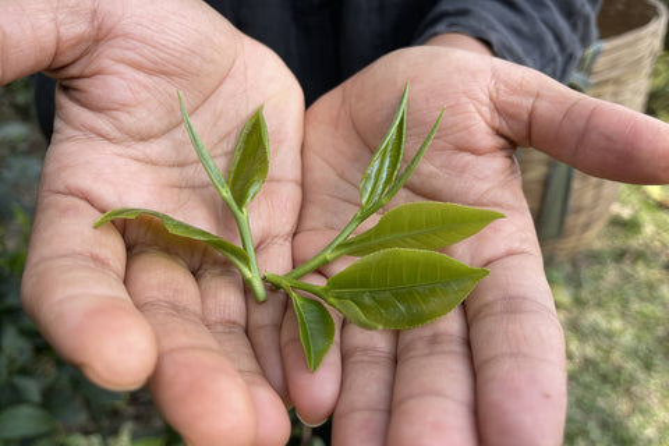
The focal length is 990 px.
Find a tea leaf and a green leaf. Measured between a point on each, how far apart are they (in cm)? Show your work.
Tea leaf: pixel (420, 227), depth: about 26.6 cm
Green leaf: pixel (400, 287), depth: about 25.2 cm
Offset across the image: about 1.6 cm
Depth offset = 26.6 - 25.2 = 1.4 cm
Distance = sqrt(offset across the image^2 + depth offset^2) = sqrt(1.6^2 + 1.4^2) = 2.1 cm
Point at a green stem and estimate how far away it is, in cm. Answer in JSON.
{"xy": [244, 243], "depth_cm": 28.0}
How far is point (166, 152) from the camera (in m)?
0.29
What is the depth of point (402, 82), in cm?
30.7
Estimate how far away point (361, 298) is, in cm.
25.6
